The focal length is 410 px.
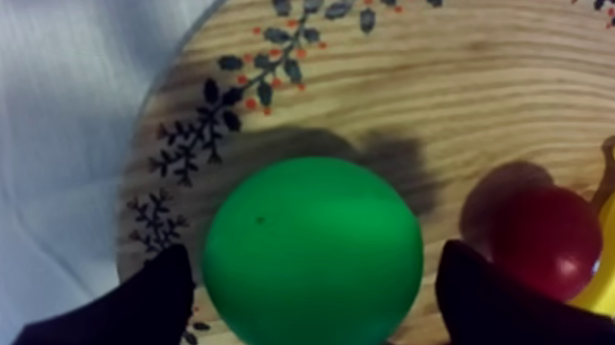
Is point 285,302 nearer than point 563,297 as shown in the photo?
Yes

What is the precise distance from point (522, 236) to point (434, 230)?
41 millimetres

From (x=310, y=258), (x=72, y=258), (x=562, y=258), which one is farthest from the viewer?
(x=72, y=258)

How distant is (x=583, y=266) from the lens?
0.426 feet

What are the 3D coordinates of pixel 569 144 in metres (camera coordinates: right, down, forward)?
(0.119, -0.013, 0.155)

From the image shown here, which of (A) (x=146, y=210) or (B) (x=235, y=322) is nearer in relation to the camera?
(B) (x=235, y=322)

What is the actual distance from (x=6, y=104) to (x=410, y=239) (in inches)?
6.26

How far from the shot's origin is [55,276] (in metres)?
0.164

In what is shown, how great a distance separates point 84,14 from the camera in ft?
0.392

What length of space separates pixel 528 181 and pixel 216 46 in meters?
0.141

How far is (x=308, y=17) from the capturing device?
12.0 centimetres

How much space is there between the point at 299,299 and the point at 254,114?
0.063 meters

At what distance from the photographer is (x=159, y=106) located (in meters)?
0.129

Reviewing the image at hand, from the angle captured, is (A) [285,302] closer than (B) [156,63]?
Yes

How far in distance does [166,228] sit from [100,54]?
2.81 inches

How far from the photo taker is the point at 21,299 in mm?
168

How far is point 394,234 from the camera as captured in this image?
4.42 inches

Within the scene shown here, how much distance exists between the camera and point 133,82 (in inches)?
5.22

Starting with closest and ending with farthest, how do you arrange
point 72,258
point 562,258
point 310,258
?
point 310,258 → point 562,258 → point 72,258

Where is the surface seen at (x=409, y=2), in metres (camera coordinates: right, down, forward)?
(0.033, -0.055, 0.121)

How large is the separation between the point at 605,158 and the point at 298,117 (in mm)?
152

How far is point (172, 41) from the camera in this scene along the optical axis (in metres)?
0.128

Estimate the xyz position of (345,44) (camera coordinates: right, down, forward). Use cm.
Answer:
(1.2, -4.2, 12.7)
